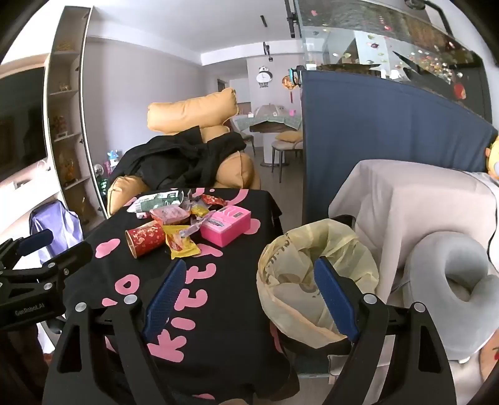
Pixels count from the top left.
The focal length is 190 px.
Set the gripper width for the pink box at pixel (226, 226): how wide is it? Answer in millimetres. 82
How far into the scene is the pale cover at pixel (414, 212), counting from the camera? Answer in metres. 0.280
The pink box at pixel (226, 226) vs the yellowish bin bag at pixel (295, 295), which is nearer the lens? yellowish bin bag
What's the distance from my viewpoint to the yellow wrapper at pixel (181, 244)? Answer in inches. 16.3
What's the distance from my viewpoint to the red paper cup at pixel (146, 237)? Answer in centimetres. 37.6
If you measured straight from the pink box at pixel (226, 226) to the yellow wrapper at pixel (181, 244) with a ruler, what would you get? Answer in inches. 4.5
